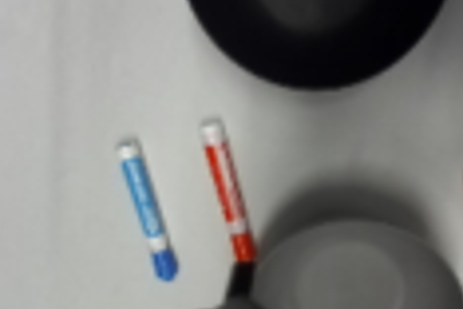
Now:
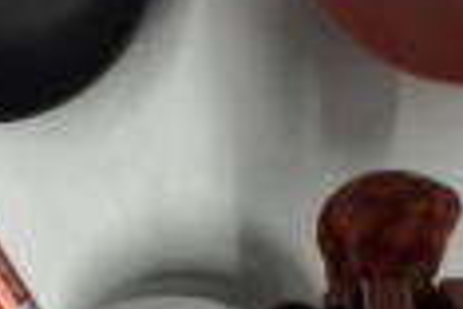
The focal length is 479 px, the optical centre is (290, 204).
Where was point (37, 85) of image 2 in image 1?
[317, 69]
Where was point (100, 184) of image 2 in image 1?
[318, 142]
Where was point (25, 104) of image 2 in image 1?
[319, 81]
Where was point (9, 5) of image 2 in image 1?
[294, 11]
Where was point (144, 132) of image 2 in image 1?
[358, 112]
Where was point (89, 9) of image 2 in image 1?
[347, 23]
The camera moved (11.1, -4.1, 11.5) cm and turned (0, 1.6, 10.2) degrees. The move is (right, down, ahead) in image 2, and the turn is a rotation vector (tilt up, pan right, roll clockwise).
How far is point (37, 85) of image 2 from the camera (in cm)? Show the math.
Same point in image 1: (317, 69)
Lens distortion: small
Without the rotation = (317, 69) rotated by (0, -1.6, -10.2) degrees = (279, 68)
Shift in x = 279 - 37 = 242 px
Pixels from centre = 279 - 290 = -11 px
Depth = (focal length × move right - pixels from centre × move ahead) / shift = (479 × 11.1 - (-11) × 11.5) / 242 = (5316.9 - (-126.5)) / 242 = 5443.4 / 242 = 22.5 cm
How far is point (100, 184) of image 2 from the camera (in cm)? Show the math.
Same point in image 1: (318, 142)
Lens distortion: small
Without the rotation = (318, 142) rotated by (0, -1.6, -10.2) degrees = (293, 139)
Shift in x = 293 - 100 = 193 px
Pixels from centre = 293 - 290 = 3 px
Depth = (focal length × move right - pixels from centre × move ahead) / shift = (479 × 11.1 - 3 × 11.5) / 193 = (5316.9 - 34.5) / 193 = 5282.4 / 193 = 27.4 cm
